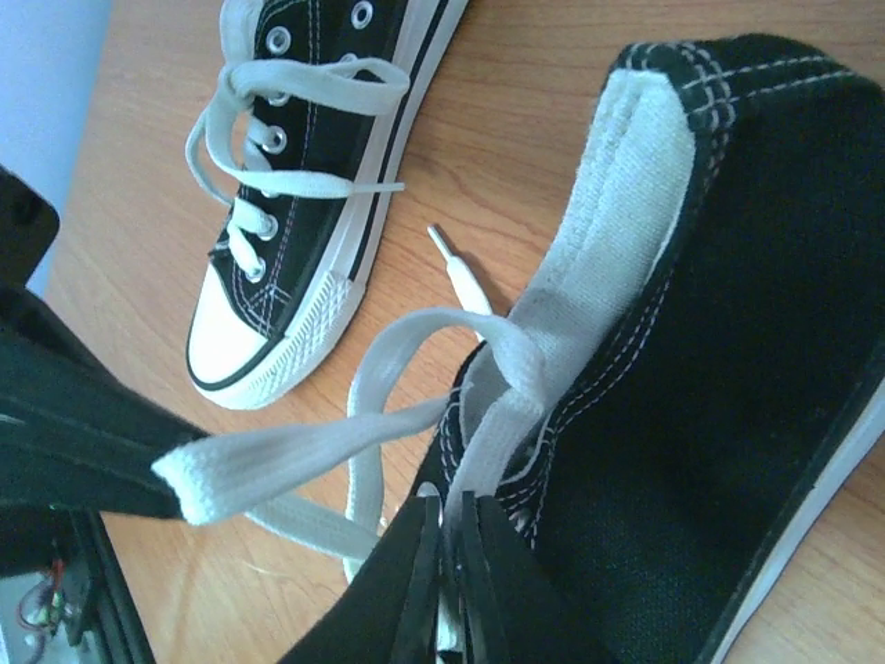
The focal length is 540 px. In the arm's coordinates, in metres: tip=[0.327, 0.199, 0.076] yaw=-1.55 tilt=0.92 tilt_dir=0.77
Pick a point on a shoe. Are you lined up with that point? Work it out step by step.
Shoe: at (329, 76)
Going straight down, the gripper lands at: (540, 506)
Error right in the picture ≈ -0.060 m
Error up in the picture ≈ 0.122 m
Picture right, in the arm's axes = (cos(yaw), sin(yaw)) = (cos(-1.55), sin(-1.55)) = (0.021, -1.000)
Picture up, in the arm's axes = (-sin(yaw), cos(yaw)) = (1.000, 0.021)
Move = error right · picture right + error up · picture up = -0.060 · (0.021, -1.000) + 0.122 · (1.000, 0.021) = (0.121, 0.063) m
Goal = tip + move = (0.327, 0.199) + (0.121, 0.063) = (0.448, 0.262) m
Length of the move = √(0.121² + 0.063²) = 0.136 m
Lined up (within 0.02 m)? 0.136 ≥ 0.02, so no
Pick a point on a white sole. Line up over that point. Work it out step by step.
White sole: at (271, 379)
Going straight down, the gripper lands at: (540, 506)
Error right in the picture ≈ -0.137 m
Error up in the picture ≈ 0.035 m
Picture right, in the arm's axes = (cos(yaw), sin(yaw)) = (cos(-1.55), sin(-1.55)) = (0.021, -1.000)
Picture up, in the arm's axes = (-sin(yaw), cos(yaw)) = (1.000, 0.021)
Move = error right · picture right + error up · picture up = -0.137 · (0.021, -1.000) + 0.035 · (1.000, 0.021) = (0.032, 0.138) m
Goal = tip + move = (0.327, 0.199) + (0.032, 0.138) = (0.359, 0.337) m
Length of the move = √(0.032² + 0.138²) = 0.142 m
Lined up already (within 0.02 m)? 0.142 ≥ 0.02, so no
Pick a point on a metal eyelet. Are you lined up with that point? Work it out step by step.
Metal eyelet: at (278, 40)
Going straight down, the gripper lands at: (540, 506)
Error right in the picture ≈ -0.099 m
Error up in the picture ≈ 0.156 m
Picture right, in the arm's axes = (cos(yaw), sin(yaw)) = (cos(-1.55), sin(-1.55)) = (0.021, -1.000)
Picture up, in the arm's axes = (-sin(yaw), cos(yaw)) = (1.000, 0.021)
Move = error right · picture right + error up · picture up = -0.099 · (0.021, -1.000) + 0.156 · (1.000, 0.021) = (0.154, 0.102) m
Goal = tip + move = (0.327, 0.199) + (0.154, 0.102) = (0.481, 0.301) m
Length of the move = √(0.154² + 0.102²) = 0.185 m
Lined up (within 0.02 m)? 0.185 ≥ 0.02, so no
